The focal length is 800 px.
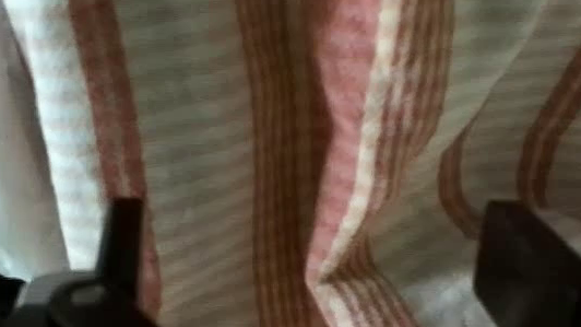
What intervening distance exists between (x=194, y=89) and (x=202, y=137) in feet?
0.038

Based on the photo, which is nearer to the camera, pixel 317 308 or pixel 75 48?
pixel 75 48

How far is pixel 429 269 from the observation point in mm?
210

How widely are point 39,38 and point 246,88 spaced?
0.158 ft

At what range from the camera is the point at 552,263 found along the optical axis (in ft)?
0.478

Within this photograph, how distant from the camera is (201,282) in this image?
0.198m

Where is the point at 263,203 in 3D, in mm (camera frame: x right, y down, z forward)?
(-7, 10, 202)

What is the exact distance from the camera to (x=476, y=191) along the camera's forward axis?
0.232 meters

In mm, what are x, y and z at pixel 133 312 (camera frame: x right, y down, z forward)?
(-23, 22, 115)

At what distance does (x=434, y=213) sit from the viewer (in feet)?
0.726

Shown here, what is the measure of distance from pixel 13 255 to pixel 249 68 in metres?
0.077

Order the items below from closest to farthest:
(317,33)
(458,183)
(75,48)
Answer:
1. (75,48)
2. (317,33)
3. (458,183)

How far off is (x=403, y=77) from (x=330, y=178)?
0.103 feet

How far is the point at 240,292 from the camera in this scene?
0.681ft

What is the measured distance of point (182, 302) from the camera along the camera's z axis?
19.7cm

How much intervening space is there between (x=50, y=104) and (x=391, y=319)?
0.096m

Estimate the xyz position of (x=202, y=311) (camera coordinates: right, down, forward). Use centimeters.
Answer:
(-2.2, 3.7, 20.2)

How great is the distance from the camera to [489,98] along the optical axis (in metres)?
0.218

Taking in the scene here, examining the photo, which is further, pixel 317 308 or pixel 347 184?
pixel 317 308

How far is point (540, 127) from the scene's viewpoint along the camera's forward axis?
232 mm

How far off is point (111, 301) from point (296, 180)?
95 millimetres

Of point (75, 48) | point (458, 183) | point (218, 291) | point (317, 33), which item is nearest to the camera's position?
point (75, 48)

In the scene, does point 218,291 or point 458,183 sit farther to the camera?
point 458,183
